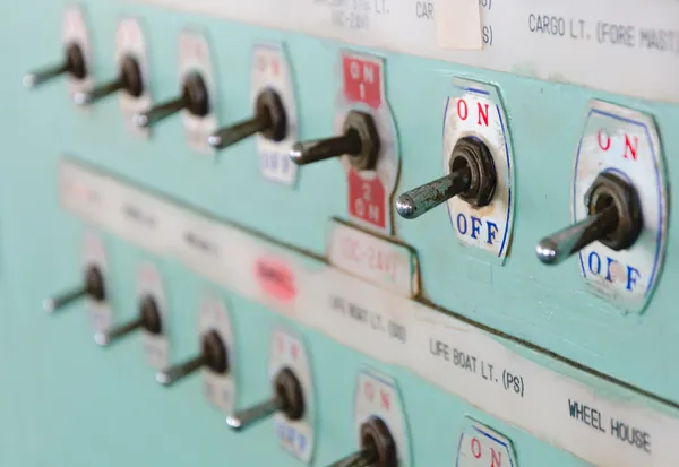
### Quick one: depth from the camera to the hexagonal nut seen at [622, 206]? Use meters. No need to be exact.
0.25 m

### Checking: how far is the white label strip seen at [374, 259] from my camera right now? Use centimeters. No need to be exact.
31 cm

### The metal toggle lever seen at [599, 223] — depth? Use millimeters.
249 mm

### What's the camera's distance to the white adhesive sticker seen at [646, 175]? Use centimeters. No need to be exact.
25 cm

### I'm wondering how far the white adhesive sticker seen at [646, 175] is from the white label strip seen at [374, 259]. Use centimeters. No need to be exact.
8 cm

